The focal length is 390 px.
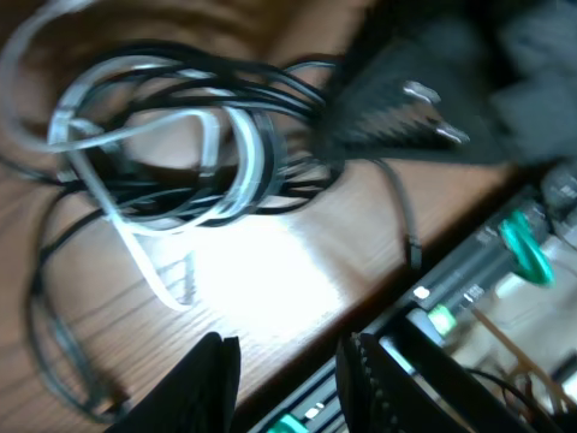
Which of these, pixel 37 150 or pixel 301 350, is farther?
pixel 301 350

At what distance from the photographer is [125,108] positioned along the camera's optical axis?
20.3 cm

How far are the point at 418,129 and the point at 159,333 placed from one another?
202 millimetres

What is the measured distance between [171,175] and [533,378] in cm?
173.6

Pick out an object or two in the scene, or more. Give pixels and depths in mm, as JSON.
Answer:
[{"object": "coils", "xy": [161, 156], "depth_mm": 218}, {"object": "green-lit strip", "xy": [527, 250], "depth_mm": 305}]

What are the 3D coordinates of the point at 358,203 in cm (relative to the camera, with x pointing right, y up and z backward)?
(4.9, 0.9, -27.5)

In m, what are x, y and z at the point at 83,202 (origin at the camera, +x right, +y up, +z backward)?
(-0.111, 0.007, -0.211)

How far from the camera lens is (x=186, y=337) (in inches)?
10.24

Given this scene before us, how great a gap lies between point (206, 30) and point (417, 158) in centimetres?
13.2

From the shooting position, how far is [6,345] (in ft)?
0.721

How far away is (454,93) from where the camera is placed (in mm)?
114

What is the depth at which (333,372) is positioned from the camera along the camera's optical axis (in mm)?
291

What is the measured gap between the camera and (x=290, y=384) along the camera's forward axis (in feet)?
0.962

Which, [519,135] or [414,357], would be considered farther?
[414,357]

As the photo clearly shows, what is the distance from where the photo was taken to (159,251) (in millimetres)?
234

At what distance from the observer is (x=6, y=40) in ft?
0.581

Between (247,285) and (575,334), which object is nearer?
(247,285)

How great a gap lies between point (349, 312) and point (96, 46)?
24.0 cm
